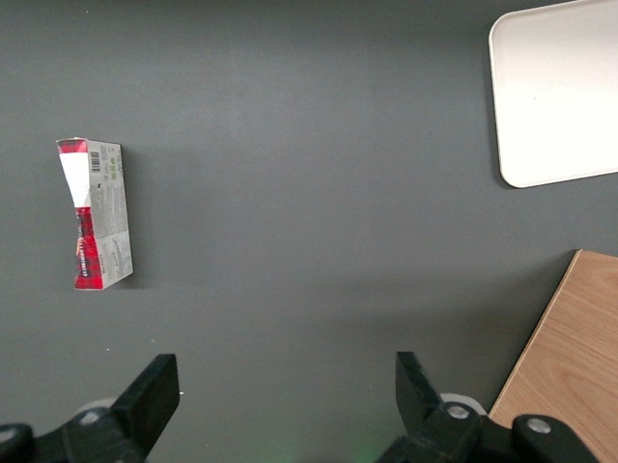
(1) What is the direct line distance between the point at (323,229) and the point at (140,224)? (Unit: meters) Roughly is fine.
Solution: approximately 0.30 metres
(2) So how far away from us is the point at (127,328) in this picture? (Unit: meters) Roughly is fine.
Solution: approximately 0.65 metres
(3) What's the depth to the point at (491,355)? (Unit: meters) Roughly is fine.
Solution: approximately 0.65 metres
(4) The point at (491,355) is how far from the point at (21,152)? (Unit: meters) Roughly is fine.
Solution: approximately 0.86 metres
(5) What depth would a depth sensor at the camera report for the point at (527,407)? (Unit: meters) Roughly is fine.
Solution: approximately 0.58 metres
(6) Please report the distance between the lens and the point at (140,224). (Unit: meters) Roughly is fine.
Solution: approximately 0.62 metres
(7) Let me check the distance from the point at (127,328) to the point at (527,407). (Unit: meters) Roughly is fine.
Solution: approximately 0.67 metres
